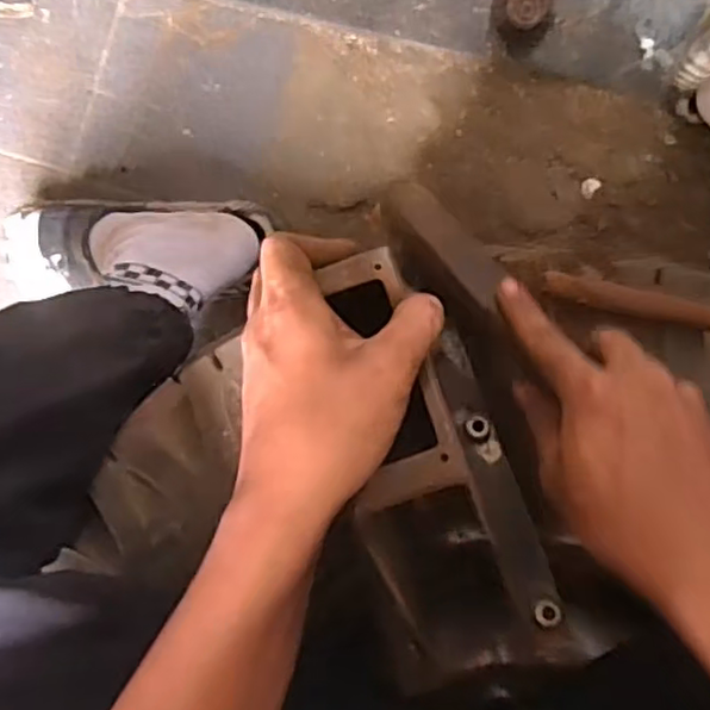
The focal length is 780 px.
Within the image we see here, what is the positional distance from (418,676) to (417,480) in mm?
159

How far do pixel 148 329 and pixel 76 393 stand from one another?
7.2 cm

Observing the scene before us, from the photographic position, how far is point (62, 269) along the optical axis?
0.68 m

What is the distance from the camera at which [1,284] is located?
759 millimetres

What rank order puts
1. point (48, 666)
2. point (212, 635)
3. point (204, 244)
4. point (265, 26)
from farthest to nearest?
point (265, 26), point (204, 244), point (48, 666), point (212, 635)

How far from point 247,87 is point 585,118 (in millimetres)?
308

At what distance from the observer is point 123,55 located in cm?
71.7

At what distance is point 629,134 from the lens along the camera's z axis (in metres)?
0.65

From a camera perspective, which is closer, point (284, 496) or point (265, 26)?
point (284, 496)

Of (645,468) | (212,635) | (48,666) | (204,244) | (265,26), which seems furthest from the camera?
(265,26)

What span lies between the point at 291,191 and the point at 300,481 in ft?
1.40

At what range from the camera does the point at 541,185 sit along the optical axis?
67.4 centimetres

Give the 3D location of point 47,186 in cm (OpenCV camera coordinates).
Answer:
(-29.8, -16.6, 73.7)

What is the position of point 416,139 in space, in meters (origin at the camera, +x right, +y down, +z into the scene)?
(0.055, -0.196, 0.682)

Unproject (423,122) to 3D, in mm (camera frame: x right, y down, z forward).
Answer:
(61, -212, 680)

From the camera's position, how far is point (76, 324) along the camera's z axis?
0.53 meters

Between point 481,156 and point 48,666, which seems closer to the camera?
point 48,666

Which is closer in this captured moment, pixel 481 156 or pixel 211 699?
pixel 211 699

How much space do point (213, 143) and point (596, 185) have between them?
0.35m

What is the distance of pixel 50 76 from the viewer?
0.73m

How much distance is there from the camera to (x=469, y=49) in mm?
664

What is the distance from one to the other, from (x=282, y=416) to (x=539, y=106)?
1.488 feet

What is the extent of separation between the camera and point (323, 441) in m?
0.32
